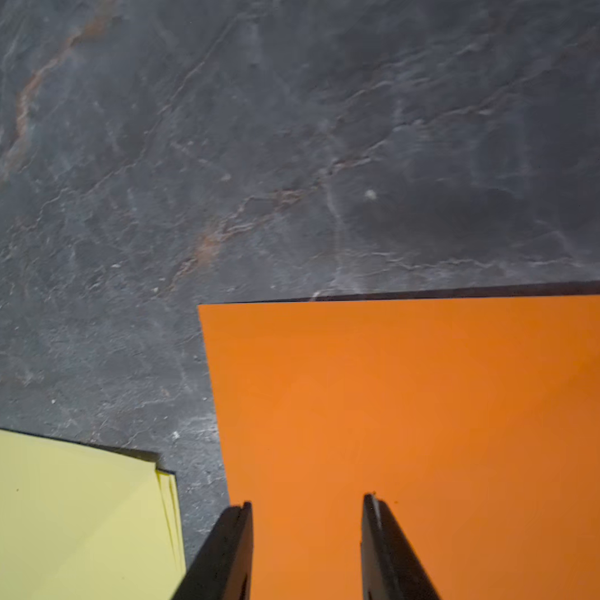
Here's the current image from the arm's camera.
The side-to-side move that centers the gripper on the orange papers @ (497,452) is eighty-five millimetres right.
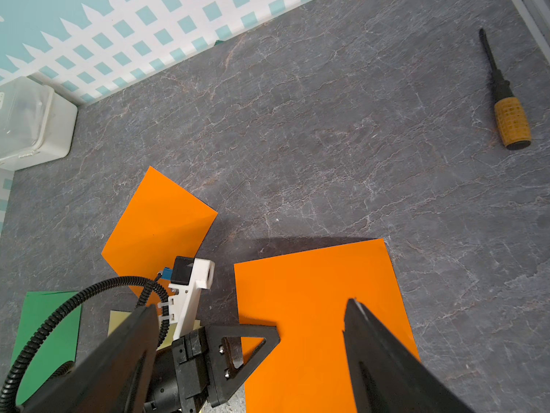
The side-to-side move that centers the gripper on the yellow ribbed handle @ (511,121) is two hundred ninety-six millimetres right.
